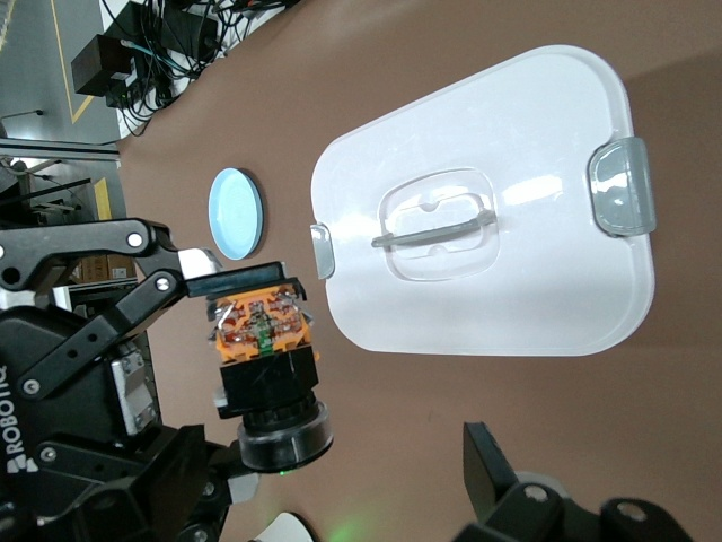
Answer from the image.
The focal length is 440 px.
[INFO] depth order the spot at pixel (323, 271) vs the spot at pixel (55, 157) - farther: the spot at pixel (55, 157)
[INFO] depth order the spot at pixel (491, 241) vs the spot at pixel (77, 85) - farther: the spot at pixel (77, 85)
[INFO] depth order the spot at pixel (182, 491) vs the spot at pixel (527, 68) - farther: the spot at pixel (527, 68)
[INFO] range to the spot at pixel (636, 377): 440 millimeters
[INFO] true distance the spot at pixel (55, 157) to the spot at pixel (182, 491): 1430 millimeters
